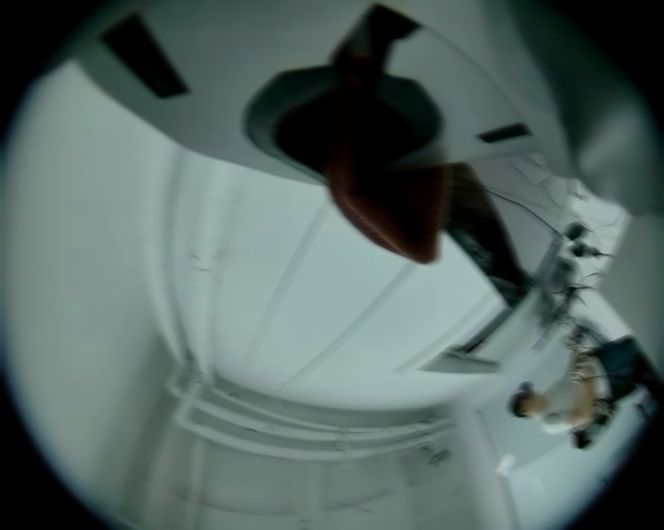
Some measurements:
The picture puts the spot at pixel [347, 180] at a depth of 76 mm.
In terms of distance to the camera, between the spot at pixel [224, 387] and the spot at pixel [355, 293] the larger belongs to the spot at pixel [224, 387].
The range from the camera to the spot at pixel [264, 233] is 390 mm.
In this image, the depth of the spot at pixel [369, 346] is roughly 638 mm.
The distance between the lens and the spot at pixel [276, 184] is 333 mm.
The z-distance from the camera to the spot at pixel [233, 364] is 750 mm.
